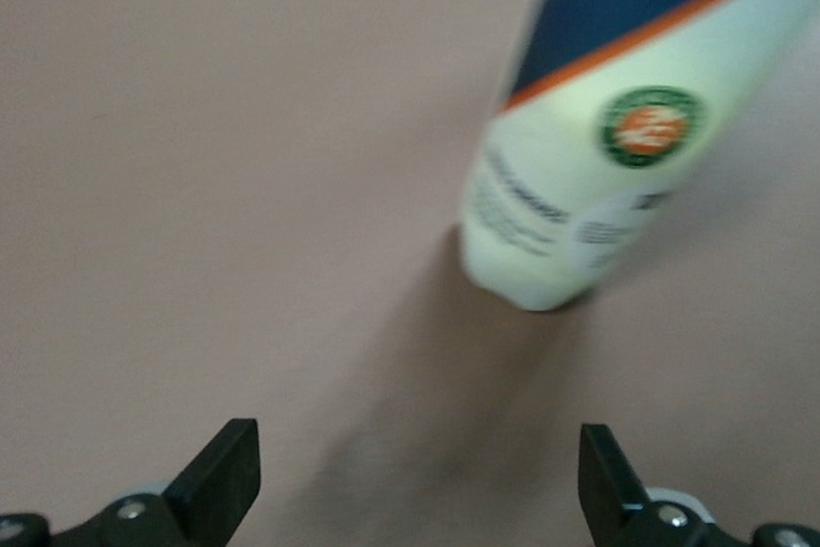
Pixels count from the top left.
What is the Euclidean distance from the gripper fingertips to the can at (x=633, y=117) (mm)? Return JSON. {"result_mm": 116}
